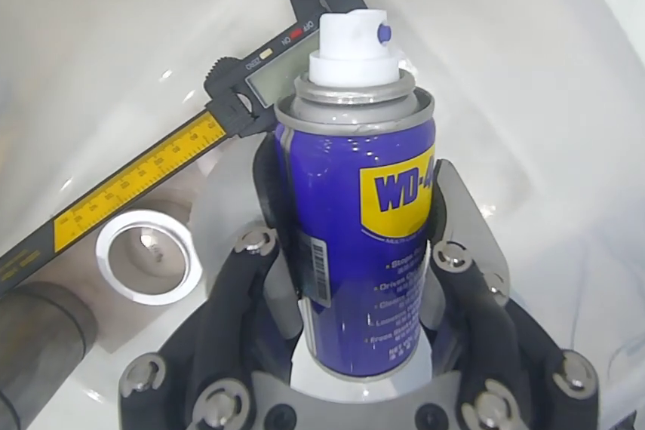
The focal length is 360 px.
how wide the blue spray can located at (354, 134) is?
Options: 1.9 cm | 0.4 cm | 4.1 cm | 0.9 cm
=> 4.1 cm
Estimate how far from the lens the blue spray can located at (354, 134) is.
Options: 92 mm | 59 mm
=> 92 mm
